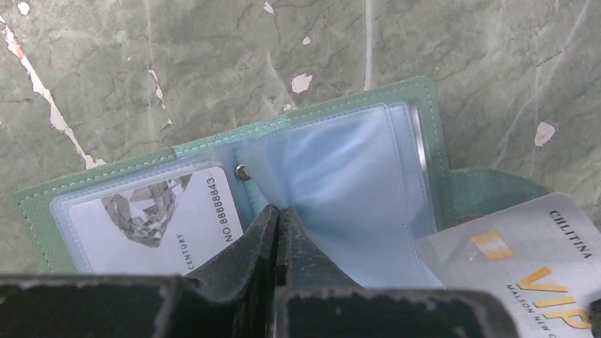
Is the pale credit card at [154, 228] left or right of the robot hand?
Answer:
left
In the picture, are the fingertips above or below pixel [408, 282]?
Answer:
above
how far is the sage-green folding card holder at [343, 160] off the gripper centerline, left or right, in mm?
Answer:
right 24 millimeters
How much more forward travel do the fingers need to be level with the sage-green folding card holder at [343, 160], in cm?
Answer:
approx. 1.3 centimeters
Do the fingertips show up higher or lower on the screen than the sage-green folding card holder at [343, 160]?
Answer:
lower
